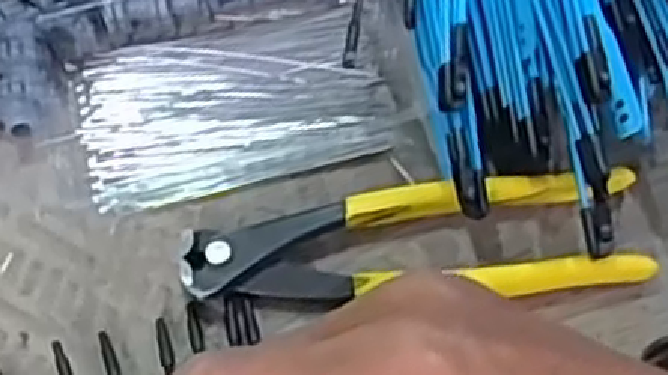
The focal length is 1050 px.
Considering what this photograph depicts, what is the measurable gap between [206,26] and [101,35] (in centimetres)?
4.5

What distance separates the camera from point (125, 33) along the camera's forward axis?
440 mm

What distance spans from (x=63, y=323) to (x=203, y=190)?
0.07m

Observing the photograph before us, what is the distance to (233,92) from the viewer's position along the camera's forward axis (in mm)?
434

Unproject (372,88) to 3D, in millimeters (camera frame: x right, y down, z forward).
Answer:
(15, -40, 424)

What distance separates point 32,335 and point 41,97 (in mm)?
101

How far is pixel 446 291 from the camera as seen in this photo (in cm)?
21.1

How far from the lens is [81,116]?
1.398 ft

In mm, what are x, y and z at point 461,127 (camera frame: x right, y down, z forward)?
(47, -22, 387)

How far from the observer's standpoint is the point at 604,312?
376 mm

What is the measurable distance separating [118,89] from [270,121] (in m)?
0.06

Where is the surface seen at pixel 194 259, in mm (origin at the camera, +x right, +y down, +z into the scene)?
(-51, 26, 381)

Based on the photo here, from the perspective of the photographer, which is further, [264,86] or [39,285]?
[264,86]

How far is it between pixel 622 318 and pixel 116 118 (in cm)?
21.2

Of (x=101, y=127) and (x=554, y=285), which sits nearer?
(x=554, y=285)

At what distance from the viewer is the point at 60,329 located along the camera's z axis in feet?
1.26

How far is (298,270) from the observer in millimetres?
384

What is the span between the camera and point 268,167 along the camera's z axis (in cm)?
41.7

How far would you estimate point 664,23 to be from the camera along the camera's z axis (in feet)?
1.26

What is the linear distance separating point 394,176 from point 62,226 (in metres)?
0.13

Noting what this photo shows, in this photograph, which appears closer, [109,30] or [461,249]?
[461,249]
